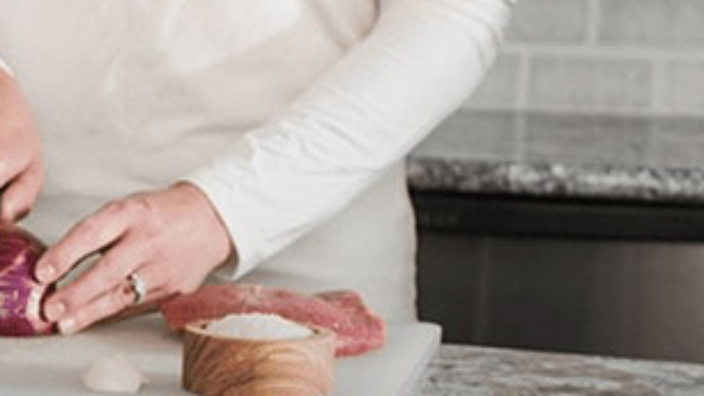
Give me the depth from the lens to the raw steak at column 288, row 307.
about 288.3 centimeters
